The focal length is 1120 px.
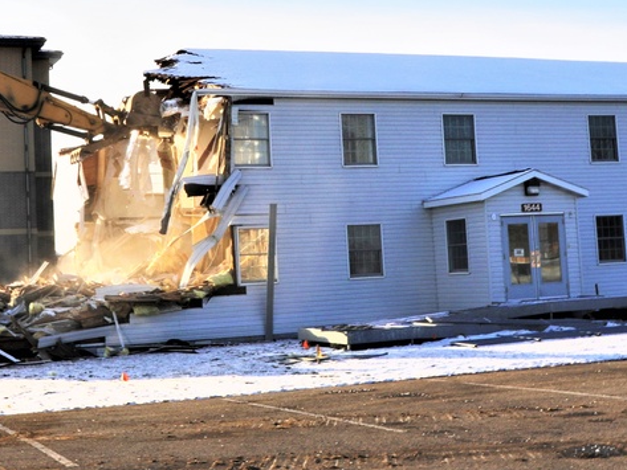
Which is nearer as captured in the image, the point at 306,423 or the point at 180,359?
the point at 306,423

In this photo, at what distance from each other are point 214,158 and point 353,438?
1712cm

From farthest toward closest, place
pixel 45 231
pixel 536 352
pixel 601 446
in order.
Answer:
pixel 45 231 → pixel 536 352 → pixel 601 446

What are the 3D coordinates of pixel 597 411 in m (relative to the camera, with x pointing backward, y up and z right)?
(-12.54, -1.97, 3.17)

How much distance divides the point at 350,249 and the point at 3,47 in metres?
31.2

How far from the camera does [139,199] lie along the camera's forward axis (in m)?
30.5

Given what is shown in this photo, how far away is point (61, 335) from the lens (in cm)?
2401

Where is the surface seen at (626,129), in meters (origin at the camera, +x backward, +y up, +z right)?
(-31.31, 2.99, 8.80)

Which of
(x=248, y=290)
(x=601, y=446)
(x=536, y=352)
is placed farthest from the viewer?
(x=248, y=290)

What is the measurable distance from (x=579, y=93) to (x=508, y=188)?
5.09 m

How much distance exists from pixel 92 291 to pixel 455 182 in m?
9.95

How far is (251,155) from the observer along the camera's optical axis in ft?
89.5

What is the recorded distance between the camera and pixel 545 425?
1154 centimetres

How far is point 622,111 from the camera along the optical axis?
3133 centimetres

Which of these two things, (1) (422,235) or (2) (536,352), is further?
(1) (422,235)

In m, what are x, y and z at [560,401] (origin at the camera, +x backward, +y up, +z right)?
(-13.46, -2.00, 2.96)

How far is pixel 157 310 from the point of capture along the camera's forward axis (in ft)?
84.2

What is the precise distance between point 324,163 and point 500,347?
322 inches

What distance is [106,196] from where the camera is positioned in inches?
1240

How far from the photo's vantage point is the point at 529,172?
27.6 metres

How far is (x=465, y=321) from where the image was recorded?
24.7 m

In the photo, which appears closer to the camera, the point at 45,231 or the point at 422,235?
the point at 422,235

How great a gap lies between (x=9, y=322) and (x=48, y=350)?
1016 millimetres
